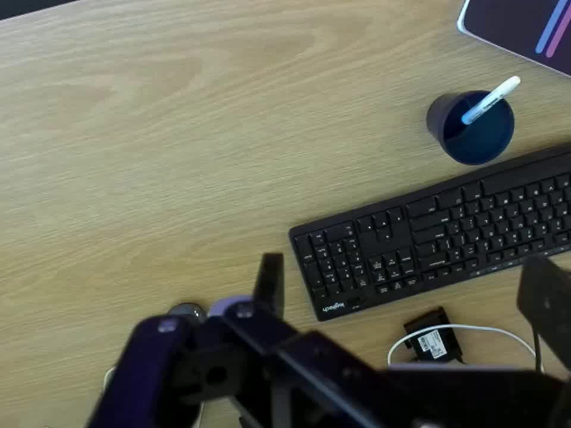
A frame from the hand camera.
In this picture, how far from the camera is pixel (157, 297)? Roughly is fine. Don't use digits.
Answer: six hundred three millimetres
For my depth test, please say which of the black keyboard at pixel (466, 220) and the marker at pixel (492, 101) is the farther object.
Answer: the black keyboard
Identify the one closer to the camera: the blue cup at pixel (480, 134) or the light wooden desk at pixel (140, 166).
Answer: the blue cup
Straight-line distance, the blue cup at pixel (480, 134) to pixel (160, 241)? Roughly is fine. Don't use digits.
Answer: four hundred seven millimetres
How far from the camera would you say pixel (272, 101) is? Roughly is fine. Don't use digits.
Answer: five hundred nine millimetres
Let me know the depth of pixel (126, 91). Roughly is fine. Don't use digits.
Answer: five hundred seven millimetres
